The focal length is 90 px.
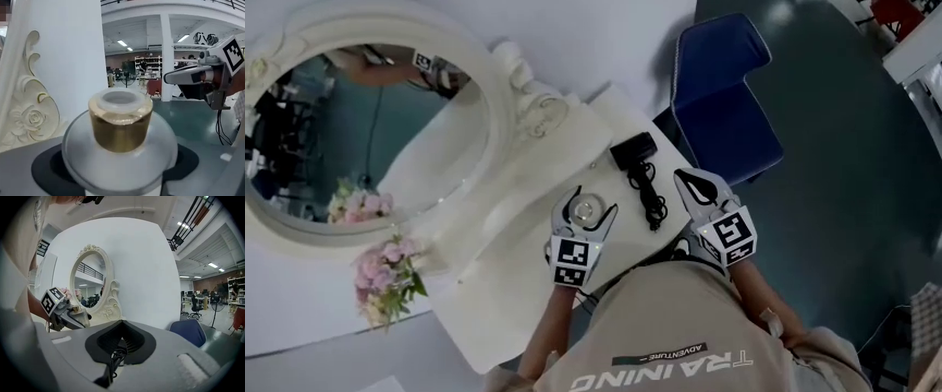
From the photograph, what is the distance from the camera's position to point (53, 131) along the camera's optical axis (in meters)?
0.231

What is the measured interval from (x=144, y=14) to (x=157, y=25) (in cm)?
95.3

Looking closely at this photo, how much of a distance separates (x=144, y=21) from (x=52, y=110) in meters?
3.232

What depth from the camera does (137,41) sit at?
400.4cm

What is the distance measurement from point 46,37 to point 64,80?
0.554 feet

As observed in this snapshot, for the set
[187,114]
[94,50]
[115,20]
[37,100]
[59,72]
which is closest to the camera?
[37,100]

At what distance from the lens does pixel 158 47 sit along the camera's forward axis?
4.086 meters

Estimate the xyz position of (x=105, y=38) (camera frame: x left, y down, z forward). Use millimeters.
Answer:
(778, -2770, 3605)

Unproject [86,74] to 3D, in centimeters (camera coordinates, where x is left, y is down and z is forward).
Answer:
(19.6, -13.0, 45.8)

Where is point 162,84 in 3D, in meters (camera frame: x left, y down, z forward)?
(-1.131, -0.360, 2.420)

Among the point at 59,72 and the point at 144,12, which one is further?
the point at 144,12

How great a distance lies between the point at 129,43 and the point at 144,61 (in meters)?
1.144

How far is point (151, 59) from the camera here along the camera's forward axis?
4.285 meters

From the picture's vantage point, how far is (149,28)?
2660mm

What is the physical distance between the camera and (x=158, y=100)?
262.5 cm

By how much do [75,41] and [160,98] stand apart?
2.884m

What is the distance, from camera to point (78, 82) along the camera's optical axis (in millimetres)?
392

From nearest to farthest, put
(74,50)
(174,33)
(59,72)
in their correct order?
(59,72), (74,50), (174,33)

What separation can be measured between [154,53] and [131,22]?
249.2 centimetres

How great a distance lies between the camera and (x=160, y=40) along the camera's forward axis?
3584mm

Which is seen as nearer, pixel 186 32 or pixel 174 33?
pixel 186 32

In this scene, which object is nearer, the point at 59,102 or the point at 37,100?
the point at 37,100

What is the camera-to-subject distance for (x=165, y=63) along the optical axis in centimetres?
209.1
